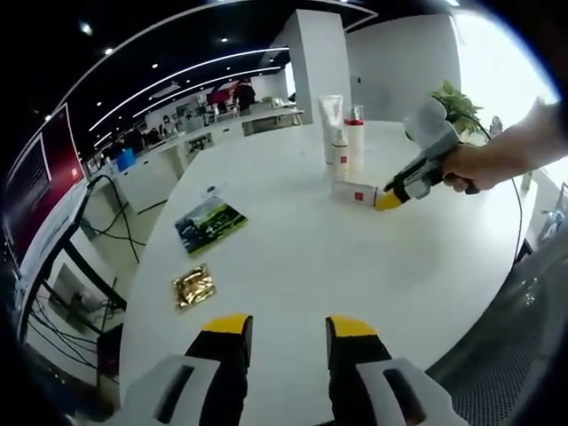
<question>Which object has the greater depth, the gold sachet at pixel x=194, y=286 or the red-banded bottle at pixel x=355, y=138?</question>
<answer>the red-banded bottle</answer>
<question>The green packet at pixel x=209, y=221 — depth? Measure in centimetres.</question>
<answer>34.3 cm</answer>
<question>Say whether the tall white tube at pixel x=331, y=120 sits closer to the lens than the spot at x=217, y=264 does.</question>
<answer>no</answer>
